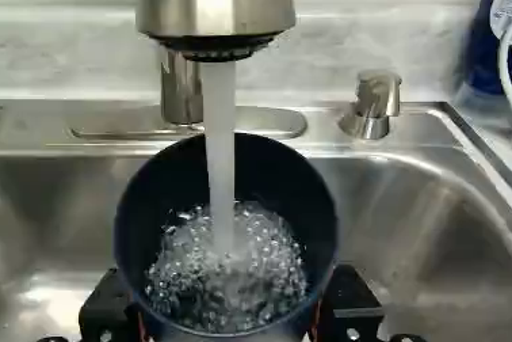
Which way sideways should the faucet move so that it sits halfway across the photo horizontally?
left
Does the faucet measure over 6 cm across?
no
